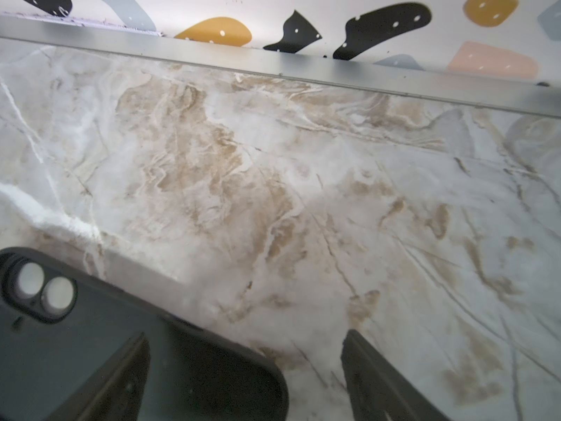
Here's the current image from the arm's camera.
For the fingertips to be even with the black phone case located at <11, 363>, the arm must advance 0.7 cm.
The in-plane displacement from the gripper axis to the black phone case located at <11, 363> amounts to 10.8 cm left and 2.1 cm down.
